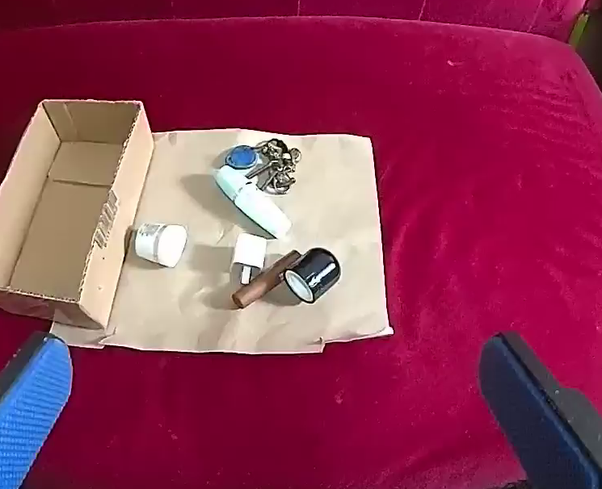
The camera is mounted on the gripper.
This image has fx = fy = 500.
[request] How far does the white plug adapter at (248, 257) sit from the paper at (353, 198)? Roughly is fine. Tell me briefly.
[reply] I'd say 127 mm.
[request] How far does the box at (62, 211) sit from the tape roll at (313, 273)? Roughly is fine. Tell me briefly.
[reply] I'd say 262 mm.
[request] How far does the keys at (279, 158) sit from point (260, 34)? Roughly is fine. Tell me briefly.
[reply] I'd say 217 mm.
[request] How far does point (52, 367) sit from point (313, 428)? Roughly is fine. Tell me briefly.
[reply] I'd say 323 mm.
